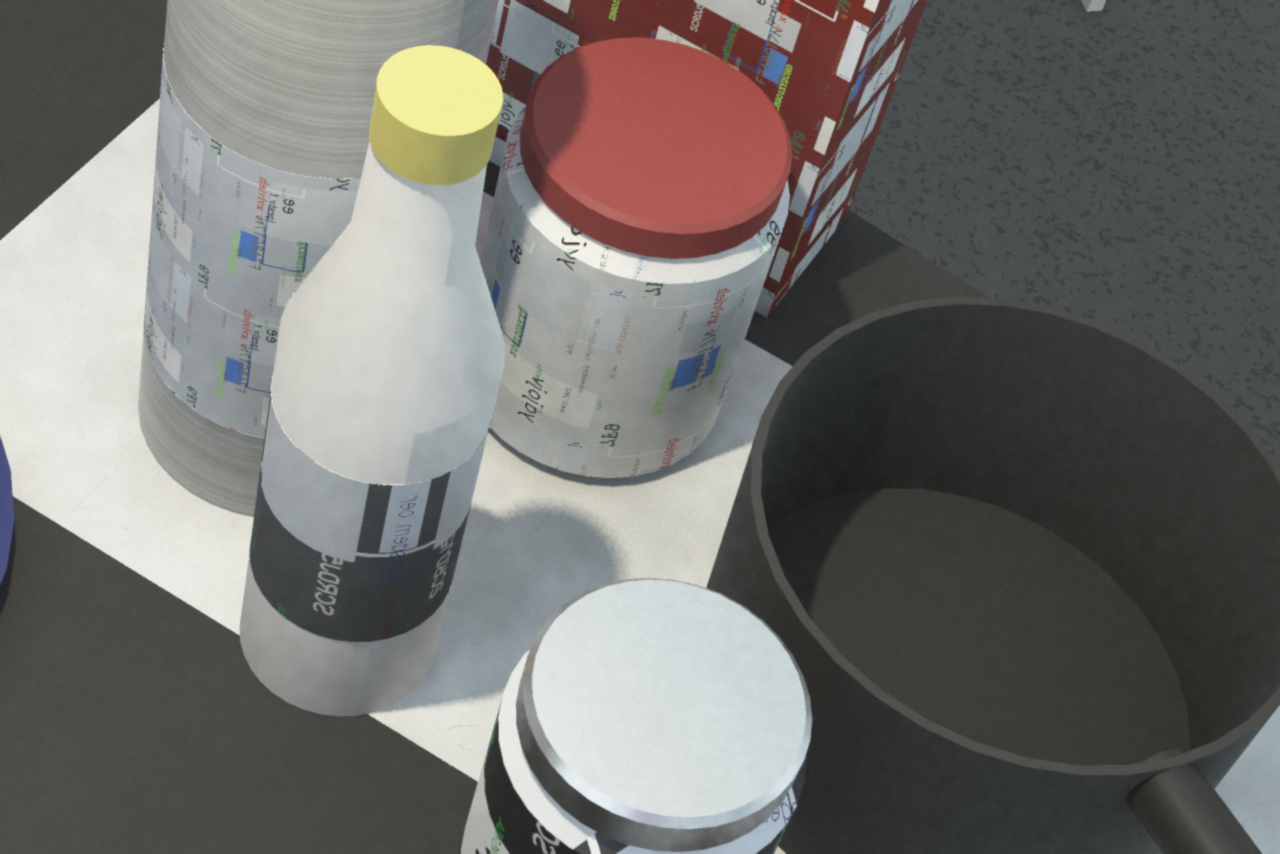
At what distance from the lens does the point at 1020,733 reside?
0.814 metres

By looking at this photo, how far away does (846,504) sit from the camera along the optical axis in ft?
2.816

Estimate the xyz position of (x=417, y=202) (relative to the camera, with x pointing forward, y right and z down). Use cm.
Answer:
(62.6, -5.4, -5.4)

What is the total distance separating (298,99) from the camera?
674 mm

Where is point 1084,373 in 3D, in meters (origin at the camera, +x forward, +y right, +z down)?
(0.817, 0.139, -0.017)

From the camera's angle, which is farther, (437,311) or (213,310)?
(213,310)

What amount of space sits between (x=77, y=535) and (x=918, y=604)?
26.6 cm

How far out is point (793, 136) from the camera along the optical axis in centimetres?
84.8

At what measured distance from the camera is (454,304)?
65.6 cm

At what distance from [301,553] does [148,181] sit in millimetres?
224

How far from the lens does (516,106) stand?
2.969ft

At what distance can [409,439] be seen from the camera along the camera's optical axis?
26.50 inches

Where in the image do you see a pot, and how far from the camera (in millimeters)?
(1011, 585), 850 millimeters

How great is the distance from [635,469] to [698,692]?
21.9 cm

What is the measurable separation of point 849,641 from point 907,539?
48 millimetres

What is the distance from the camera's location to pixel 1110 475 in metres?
0.838

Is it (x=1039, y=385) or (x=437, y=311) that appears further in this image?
(x=1039, y=385)

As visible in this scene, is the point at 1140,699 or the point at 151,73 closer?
the point at 1140,699

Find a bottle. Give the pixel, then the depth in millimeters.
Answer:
[380, 407], 665 millimeters
